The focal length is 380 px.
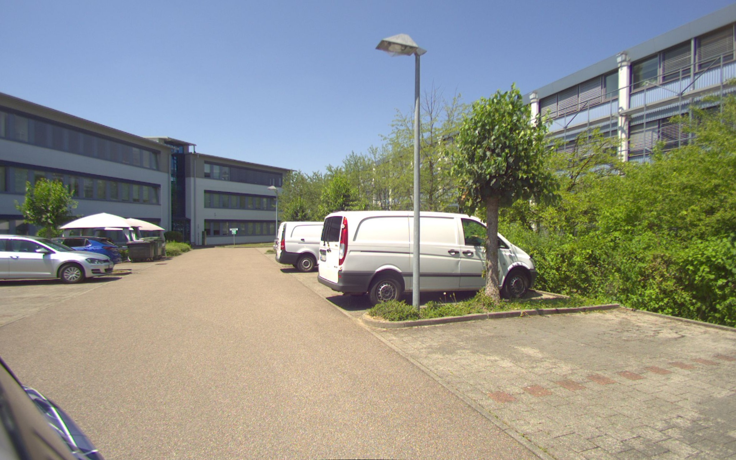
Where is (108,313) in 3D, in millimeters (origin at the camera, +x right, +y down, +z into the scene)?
(-4916, 1589, 7400)

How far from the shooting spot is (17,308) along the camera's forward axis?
792 cm

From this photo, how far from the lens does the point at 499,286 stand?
683 cm

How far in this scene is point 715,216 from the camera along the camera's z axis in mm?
6853

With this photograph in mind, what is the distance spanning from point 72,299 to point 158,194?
31528mm

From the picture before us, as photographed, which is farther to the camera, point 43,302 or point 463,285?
point 43,302

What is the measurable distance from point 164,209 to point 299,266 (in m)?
29.4

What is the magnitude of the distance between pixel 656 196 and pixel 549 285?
119 inches

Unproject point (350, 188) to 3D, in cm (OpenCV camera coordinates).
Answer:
(-53, -175, 1725)

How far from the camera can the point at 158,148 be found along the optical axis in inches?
1452

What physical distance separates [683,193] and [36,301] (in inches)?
553

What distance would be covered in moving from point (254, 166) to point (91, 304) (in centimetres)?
4195

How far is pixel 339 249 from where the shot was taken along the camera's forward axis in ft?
23.5

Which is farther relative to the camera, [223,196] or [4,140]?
[223,196]

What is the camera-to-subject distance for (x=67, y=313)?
7458 millimetres

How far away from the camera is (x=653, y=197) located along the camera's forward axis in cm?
877

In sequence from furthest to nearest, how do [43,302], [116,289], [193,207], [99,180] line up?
[193,207], [99,180], [116,289], [43,302]

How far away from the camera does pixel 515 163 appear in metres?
6.41

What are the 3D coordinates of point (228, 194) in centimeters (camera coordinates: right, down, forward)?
(-1587, -396, 4534)

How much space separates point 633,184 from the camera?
9.70m

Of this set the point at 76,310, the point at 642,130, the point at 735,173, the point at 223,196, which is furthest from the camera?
the point at 223,196

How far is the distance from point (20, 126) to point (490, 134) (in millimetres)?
31251

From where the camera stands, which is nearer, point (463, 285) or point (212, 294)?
point (463, 285)
